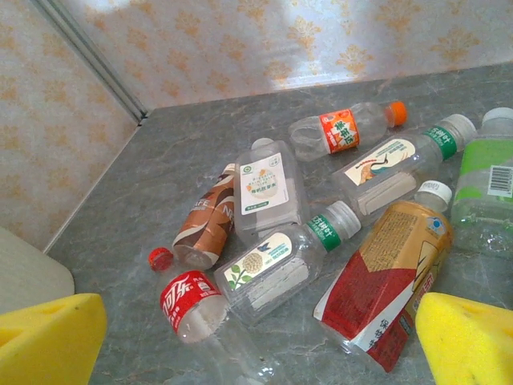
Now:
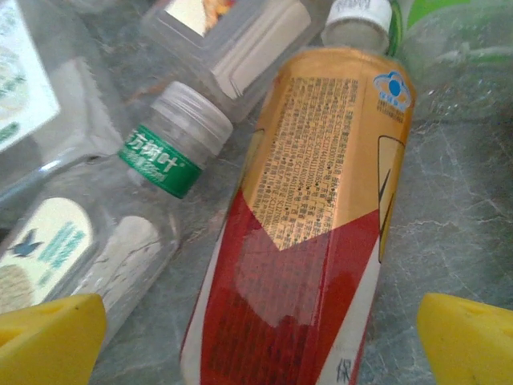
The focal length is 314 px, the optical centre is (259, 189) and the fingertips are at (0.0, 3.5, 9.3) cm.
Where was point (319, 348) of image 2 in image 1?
[375, 310]
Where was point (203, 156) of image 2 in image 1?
[343, 236]
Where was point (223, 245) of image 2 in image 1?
[346, 266]
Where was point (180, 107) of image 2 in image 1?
[340, 211]
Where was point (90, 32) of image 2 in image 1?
[300, 168]
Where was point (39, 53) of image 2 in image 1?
[285, 176]
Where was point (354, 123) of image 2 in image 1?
[412, 232]
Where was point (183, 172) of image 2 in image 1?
[333, 239]
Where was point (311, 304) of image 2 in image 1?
[377, 293]
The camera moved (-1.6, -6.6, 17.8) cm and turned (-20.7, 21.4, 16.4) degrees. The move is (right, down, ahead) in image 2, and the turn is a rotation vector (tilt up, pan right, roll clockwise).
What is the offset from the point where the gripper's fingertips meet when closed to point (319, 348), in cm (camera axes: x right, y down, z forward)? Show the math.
Match in image 1: (375, 310)
Lens distortion: small
Without the rotation = (375, 310) rotated by (20.7, -21.4, -16.4) degrees = (261, 170)
Shift in y = 170 - 348 = -178 px
Pixels from centre = 170 - 189 = -19 px
Depth = (focal length · move down - pixels from centre · move ahead) / shift = (314 · (-6.6) - (-19) · 17.8) / (-178) = (-2072.4 - (-338.2)) / (-178) = -1734.2 / (-178) = 9.7 cm
Right of the camera = (x - centre x) · depth / focal length = (319 - 259) · 9.7 / 314 = 1.9 cm
Down from the camera = (y - centre y) · depth / focal length = (348 - 189) · 9.7 / 314 = 4.9 cm
From the fingertips = (right, down, depth) - fingertips = (1.9, 4.9, 9.7) - (0.0, 3.5, 9.3) = (1.9, 1.4, 0.4) cm
Would closing now pinch that exact spot? maybe
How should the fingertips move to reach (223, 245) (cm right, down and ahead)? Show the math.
Match in image 1: (346, 266)
Lens distortion: small
Without the rotation = (346, 266) rotated by (20.7, -21.4, -16.4) degrees = (228, 141)
Shift in y = 141 - 245 = -104 px
Pixels from centre = 141 - 189 = -48 px
Depth = (focal length · move down - pixels from centre · move ahead) / shift = (314 · (-6.6) - (-48) · 17.8) / (-104) = (-2072.4 - (-854.4)) / (-104) = -1218 / (-104) = 11.7 cm
Right of the camera = (x - centre x) · depth / focal length = (223 - 259) · 11.7 / 314 = -1.3 cm
Down from the camera = (y - centre y) · depth / focal length = (245 - 189) · 11.7 / 314 = 2.1 cm
From the fingertips = (right, down, depth) - fingertips = (-1.3, 2.1, 11.7) - (0.0, 3.5, 9.3) = (-1.3, -1.4, 2.4) cm
Would closing now pinch that exact spot? no
